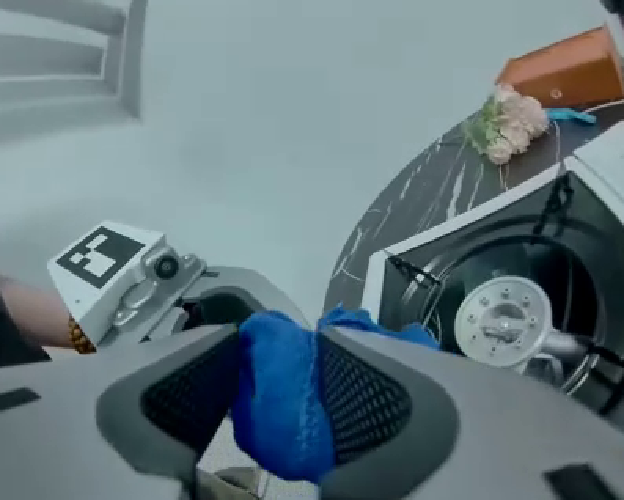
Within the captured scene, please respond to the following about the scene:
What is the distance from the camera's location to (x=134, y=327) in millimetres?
129

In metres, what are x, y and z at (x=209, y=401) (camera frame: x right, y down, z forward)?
(-0.042, 0.067, 0.091)

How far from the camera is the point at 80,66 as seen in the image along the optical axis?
61.7 cm

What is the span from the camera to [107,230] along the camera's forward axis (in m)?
0.15

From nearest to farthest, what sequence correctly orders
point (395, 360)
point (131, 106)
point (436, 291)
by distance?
point (395, 360) < point (436, 291) < point (131, 106)

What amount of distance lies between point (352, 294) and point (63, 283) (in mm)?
396

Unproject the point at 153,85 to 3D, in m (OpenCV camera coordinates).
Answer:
(-0.701, -0.724, 0.758)

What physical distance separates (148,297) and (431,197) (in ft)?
1.59

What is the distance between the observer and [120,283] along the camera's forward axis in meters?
0.13

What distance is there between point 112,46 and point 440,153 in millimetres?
1524

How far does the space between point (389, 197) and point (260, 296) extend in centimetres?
50.5

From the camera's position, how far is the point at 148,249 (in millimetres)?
148

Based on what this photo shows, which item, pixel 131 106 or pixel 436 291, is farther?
pixel 131 106

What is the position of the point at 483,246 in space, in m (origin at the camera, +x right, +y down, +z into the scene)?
(0.150, 0.001, 0.191)

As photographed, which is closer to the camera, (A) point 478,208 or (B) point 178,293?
(B) point 178,293

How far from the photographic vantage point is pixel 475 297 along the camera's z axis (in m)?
0.17

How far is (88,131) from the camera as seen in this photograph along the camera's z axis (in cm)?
62.6

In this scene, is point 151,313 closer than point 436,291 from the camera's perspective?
Yes

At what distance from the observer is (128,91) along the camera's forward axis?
30.55 inches

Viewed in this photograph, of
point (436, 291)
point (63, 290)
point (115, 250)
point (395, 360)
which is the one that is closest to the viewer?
point (395, 360)

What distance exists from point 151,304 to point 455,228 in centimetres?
28.1

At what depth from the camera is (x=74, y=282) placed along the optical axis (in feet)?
0.37

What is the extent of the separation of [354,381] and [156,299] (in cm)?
13.4
